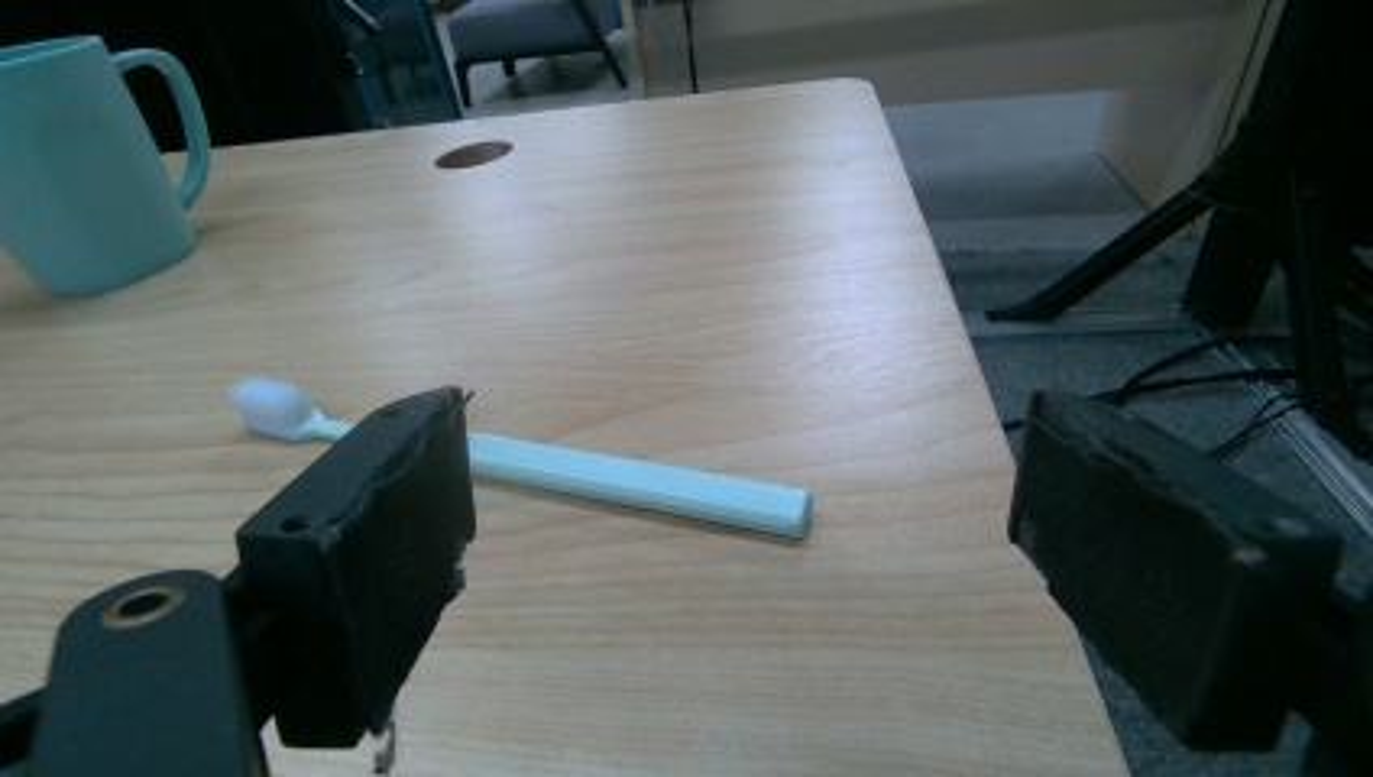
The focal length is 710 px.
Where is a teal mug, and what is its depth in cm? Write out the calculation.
Location: (98, 228)
Edges: (105, 46), (105, 289)
Span in pixels = 289 - 46 = 243 px
Physical span ≈ 11.1 cm
Distance = focal length · physical span / span in pixels = 710 · 11.1 / 243 = 32.4 cm
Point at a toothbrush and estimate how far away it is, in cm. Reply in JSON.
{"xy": [756, 506], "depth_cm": 16.5}
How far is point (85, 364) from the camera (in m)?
0.282
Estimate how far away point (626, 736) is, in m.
0.132
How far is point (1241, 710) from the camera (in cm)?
6.4
